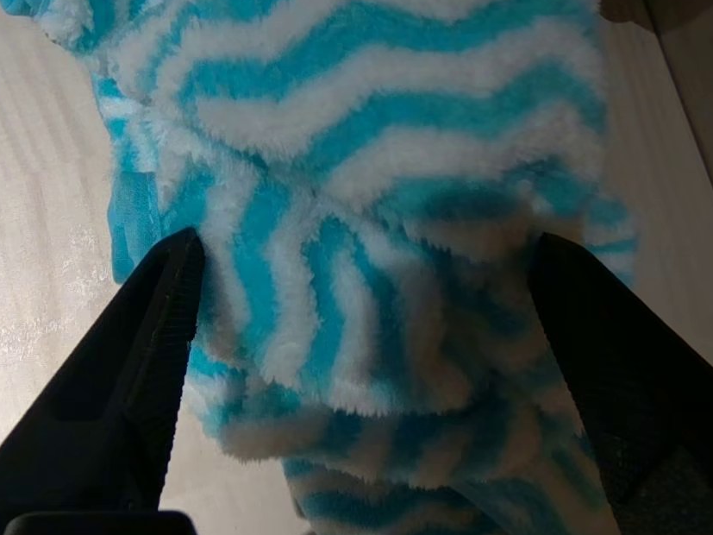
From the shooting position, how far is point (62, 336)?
8.25 inches

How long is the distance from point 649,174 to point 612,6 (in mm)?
74

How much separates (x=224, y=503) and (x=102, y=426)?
15.5 cm

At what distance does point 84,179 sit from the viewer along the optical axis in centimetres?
21.8

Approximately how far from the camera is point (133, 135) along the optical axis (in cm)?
13.3

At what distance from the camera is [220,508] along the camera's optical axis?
208 mm

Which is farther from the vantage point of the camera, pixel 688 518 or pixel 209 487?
pixel 209 487

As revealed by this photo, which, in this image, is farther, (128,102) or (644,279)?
(644,279)

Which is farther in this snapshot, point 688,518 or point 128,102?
point 128,102

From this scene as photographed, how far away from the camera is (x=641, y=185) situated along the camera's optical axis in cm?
23.9

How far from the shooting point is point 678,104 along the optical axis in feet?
0.796

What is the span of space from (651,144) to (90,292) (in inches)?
9.43

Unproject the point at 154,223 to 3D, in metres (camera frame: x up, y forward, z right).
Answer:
(0.010, 0.127, -0.047)

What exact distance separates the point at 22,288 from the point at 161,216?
12.5 cm

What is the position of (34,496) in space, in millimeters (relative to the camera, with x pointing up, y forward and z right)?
(-27, 62, -37)

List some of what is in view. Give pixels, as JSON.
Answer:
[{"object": "heaped blue-and-white striped cloth", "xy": [376, 218]}]

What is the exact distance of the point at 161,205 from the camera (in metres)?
0.123

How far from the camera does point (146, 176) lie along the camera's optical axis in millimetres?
129
